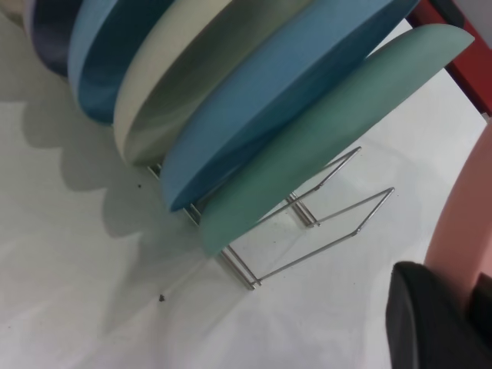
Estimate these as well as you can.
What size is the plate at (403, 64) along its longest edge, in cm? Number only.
15.8
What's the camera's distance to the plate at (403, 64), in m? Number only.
0.194
